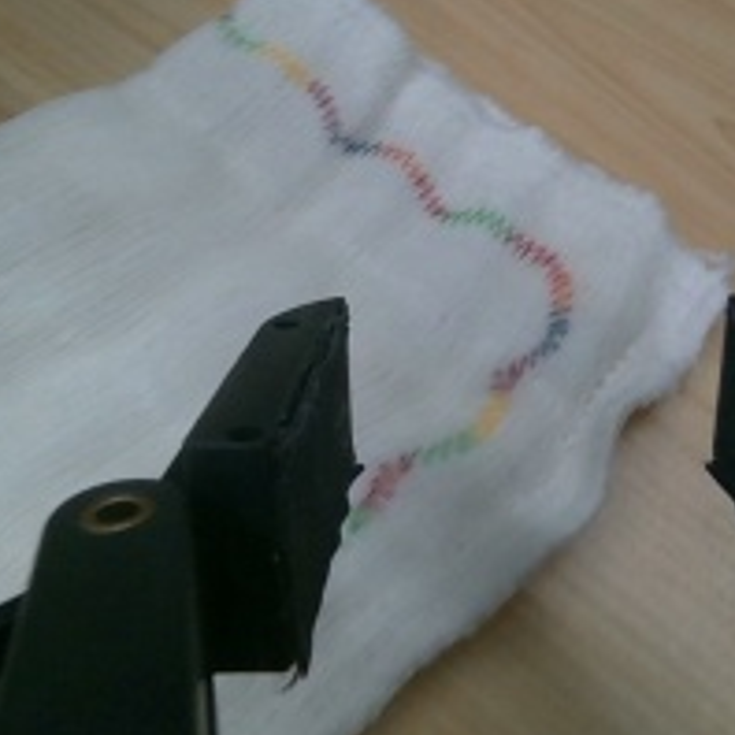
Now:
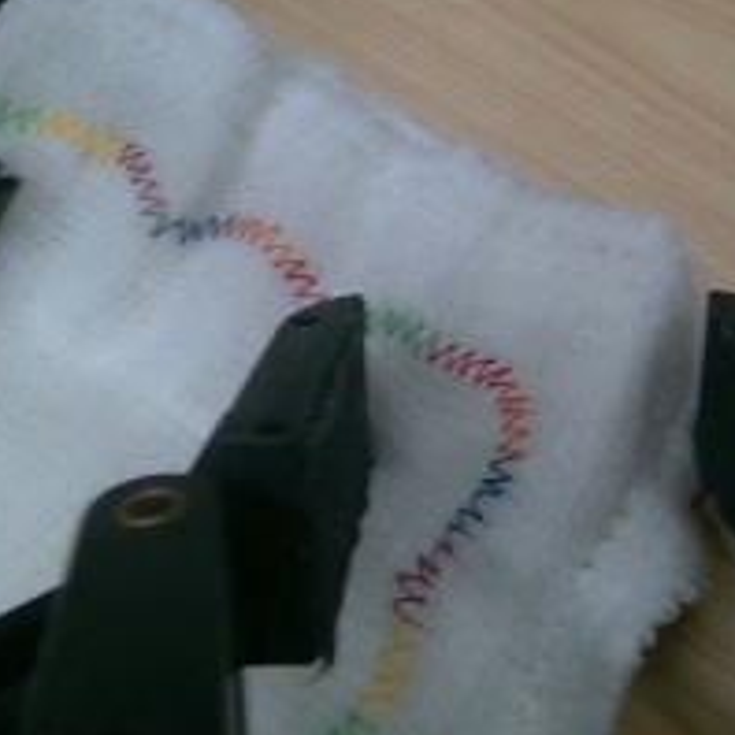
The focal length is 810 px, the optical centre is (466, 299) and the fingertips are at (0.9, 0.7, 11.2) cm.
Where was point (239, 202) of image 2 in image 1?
[385, 134]
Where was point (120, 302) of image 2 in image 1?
[310, 182]
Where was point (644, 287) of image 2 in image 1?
[643, 230]
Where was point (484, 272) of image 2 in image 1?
[543, 200]
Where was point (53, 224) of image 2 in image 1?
[261, 126]
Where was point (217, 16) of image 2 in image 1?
[382, 20]
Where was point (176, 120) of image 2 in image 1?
[352, 74]
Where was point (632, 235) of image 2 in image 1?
[637, 200]
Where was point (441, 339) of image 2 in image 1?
[515, 229]
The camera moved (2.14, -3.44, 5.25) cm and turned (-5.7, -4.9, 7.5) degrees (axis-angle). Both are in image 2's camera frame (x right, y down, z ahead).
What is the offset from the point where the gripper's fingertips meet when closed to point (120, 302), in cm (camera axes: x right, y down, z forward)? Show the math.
Match in image 1: (310, 182)
Lens distortion: small
Corrected for the turn = (310, 182) rotated by (5.7, 4.9, -7.5) degrees = (359, 118)
Disparity in x = 359 - 120 = 239 px
Pixels from centre = 359 - 466 = -107 px
Depth = (focal length * move right - pixels from centre * move ahead) / disparity = (810 * 2.14 - (-107) * 5.25) / 239 = (1733.4 - (-561.75)) / 239 = 2295.15 / 239 = 9.6 cm
Right of the camera = (x - centre x) * depth / focal length = (120 - 466) * 9.6 / 810 = -4.1 cm
Down from the camera = (y - centre y) * depth / focal length = (302 - 299) * 9.6 / 810 = 0.0 cm
From the fingertips = (right, down, depth) - fingertips = (-4.1, 0.0, 9.6) - (0.9, 0.7, 11.2) = (-5.0, -0.7, -1.6) cm
If I closed now, would that point be between the fingertips? no
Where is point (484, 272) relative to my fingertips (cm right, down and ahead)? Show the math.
Match in image 1: (543, 200)
Lens distortion: small
Corrected for the turn = (543, 200) rotated by (5.7, 4.9, -7.5) degrees = (596, 101)
Disparity in y = 101 - 272 = -171 px
Pixels from centre = 101 - 299 = -198 px
Depth = (focal length * move down - pixels from centre * move ahead) / disparity = (810 * (-3.44) - (-198) * 5.25) / (-171) = (-2786.4 - (-1039.5)) / (-171) = -1746.9 / (-171) = 10.2 cm
Right of the camera = (x - centre x) * depth / focal length = (484 - 466) * 10.2 / 810 = 0.2 cm
Down from the camera = (y - centre y) * depth / focal length = (272 - 299) * 10.2 / 810 = -0.3 cm
From the fingertips = (right, down, depth) - fingertips = (0.2, -0.3, 10.2) - (0.9, 0.7, 11.2) = (-0.7, -1.0, -1.0) cm
If I closed now, would that point be between the fingertips? maybe
